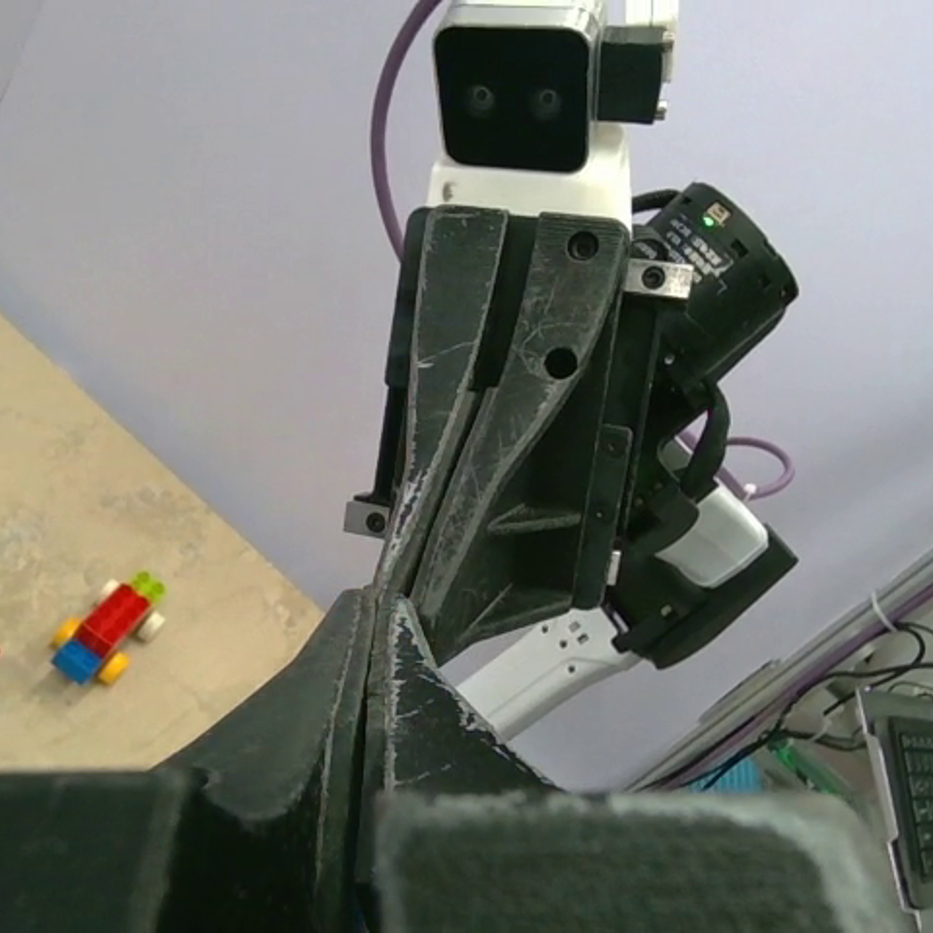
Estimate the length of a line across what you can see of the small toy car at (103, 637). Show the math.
True size ≈ 11.3 cm
Edges: (66, 675), (159, 582)
Size in pixels = √((159 − 66)² + (675 − 582)²) = 132 px
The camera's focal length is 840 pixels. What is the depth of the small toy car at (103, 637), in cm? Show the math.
Distance from the camera = focal length × true size / size in pixels = 840 × 11.3 / 132 = 71.9 cm
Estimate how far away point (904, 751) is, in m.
0.699
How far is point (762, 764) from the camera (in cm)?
132.5
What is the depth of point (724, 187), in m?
0.731
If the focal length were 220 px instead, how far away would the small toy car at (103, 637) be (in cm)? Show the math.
Distance from the camera = focal length × true size / size in pixels = 220 × 11.3 / 132 = 18.8 cm
